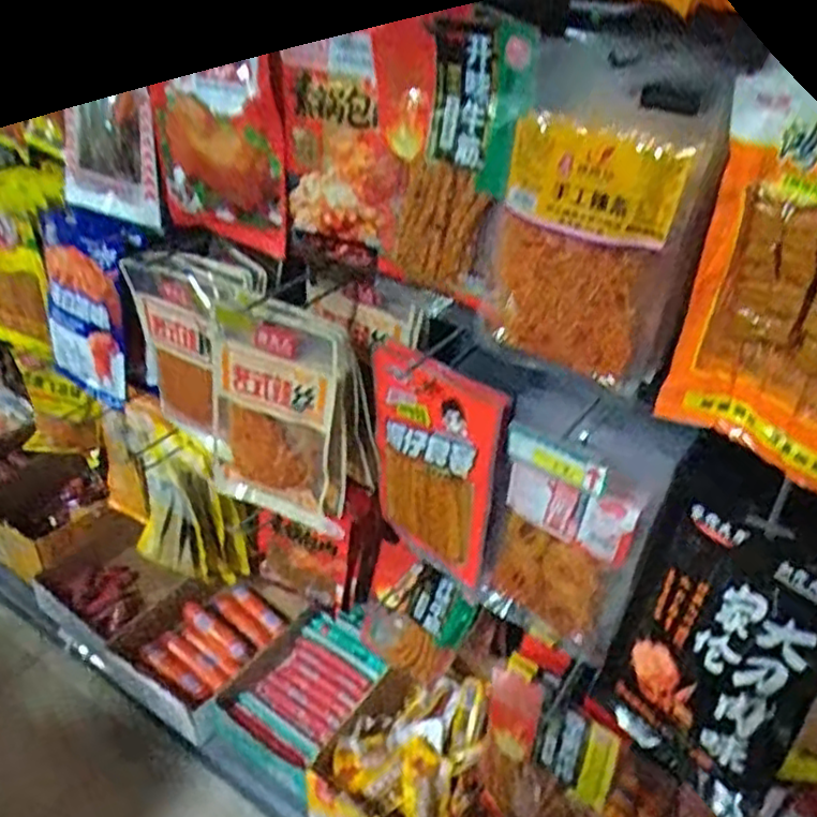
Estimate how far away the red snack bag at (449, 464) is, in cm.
79.4
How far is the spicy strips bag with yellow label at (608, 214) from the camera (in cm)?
55.0
